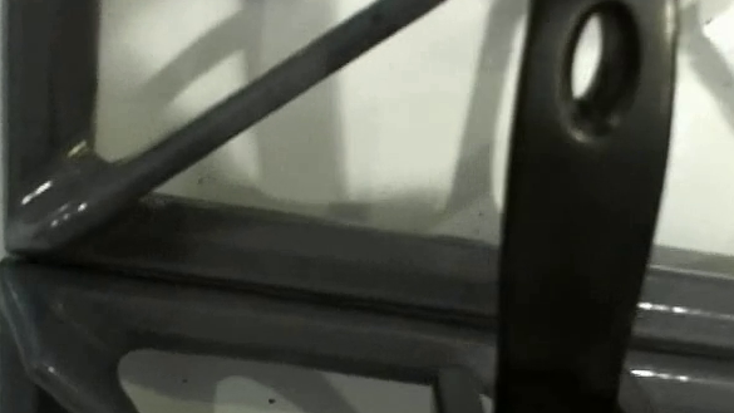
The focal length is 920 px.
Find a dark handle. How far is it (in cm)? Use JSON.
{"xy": [589, 146], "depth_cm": 12.5}
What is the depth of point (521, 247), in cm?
13.3
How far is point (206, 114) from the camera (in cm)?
18.5
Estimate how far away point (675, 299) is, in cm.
22.7
